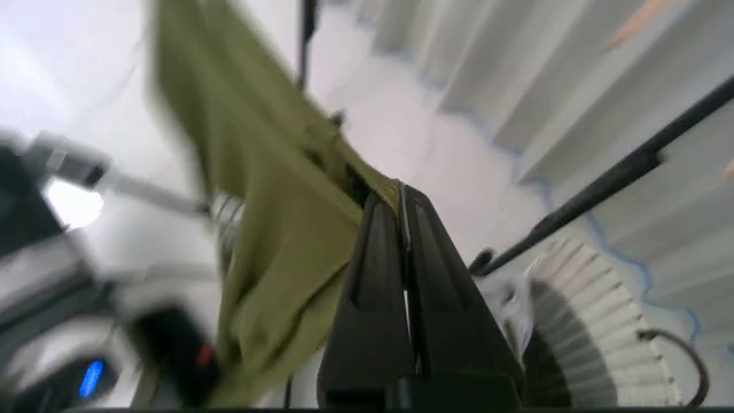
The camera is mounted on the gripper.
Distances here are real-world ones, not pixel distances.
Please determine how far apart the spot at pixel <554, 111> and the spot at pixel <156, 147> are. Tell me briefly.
Around 1.35 m, point to point.
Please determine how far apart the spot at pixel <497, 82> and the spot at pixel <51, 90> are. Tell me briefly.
Around 1.55 m, point to point.
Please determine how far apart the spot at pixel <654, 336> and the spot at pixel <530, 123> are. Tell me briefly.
Around 0.86 m, point to point.
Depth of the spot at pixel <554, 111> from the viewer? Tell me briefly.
Maybe 1.26 m.
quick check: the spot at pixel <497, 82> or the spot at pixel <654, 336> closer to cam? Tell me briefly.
Looks like the spot at pixel <654, 336>.
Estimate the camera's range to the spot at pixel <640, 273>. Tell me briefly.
Maybe 1.32 m.
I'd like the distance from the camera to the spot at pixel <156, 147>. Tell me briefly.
Roughly 1.22 m from the viewpoint.
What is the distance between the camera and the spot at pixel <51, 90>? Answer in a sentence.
The depth is 1.23 m.
